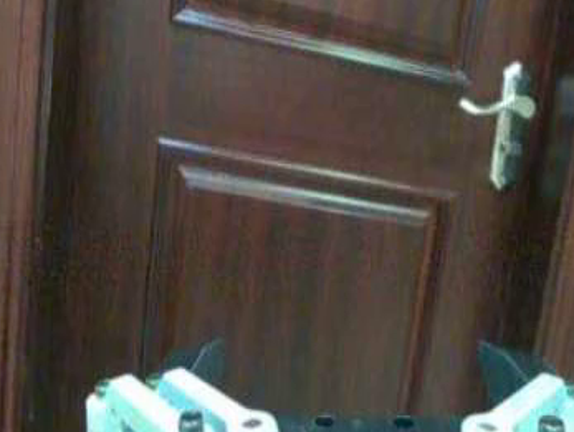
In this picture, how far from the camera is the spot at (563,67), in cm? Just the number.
76.0
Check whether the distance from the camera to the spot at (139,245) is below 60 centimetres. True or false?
false
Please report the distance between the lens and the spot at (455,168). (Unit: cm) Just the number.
81.5
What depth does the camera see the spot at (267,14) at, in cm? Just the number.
75.0
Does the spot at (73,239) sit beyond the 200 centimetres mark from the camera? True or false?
false
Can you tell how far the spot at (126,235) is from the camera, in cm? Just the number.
79.3
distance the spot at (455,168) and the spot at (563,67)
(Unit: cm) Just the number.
19.1
